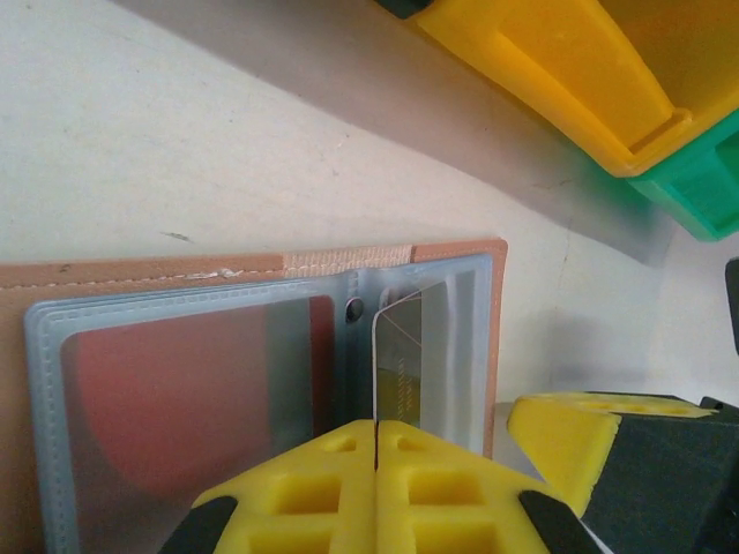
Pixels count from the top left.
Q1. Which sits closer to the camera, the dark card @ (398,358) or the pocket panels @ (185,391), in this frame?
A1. The pocket panels.

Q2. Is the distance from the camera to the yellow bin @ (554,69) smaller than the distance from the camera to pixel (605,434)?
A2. Yep.

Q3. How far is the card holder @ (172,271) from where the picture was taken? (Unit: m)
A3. 0.098 metres.

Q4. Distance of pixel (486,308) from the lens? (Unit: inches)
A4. 6.8 inches.

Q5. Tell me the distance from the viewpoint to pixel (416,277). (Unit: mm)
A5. 144 millimetres.

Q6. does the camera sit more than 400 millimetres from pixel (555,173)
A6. Nope.

